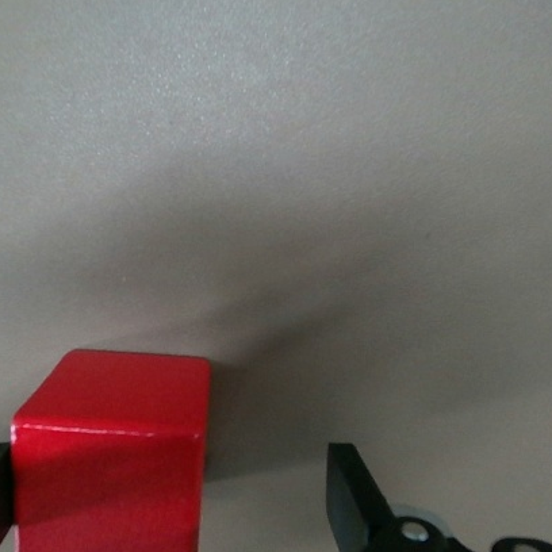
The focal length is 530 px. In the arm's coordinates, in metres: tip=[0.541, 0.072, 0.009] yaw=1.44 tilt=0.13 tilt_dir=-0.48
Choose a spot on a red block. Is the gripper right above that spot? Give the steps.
Red block: pixel (108, 440)
Spot straight below the gripper: (174, 455)
Error right in the picture ~ -0.011 m
Error up in the picture ~ 0.025 m
Picture right, in the arm's axes = (cos(yaw), sin(yaw)) = (cos(1.44), sin(1.44)) = (0.130, 0.991)
Picture up, in the arm's axes = (-sin(yaw), cos(yaw)) = (-0.991, 0.130)
Move = error right * picture right + error up * picture up = -0.011 * (0.130, 0.991) + 0.025 * (-0.991, 0.130) = (-0.026, -0.008) m
Goal = tip + move = (0.541, 0.072) + (-0.026, -0.008) = (0.515, 0.064) m
Distance to move = sqrt((-0.026)**2 + (-0.008)**2) = 0.027 m
Lined up (within 0.02 m)? 0.027 >= 0.02, so no
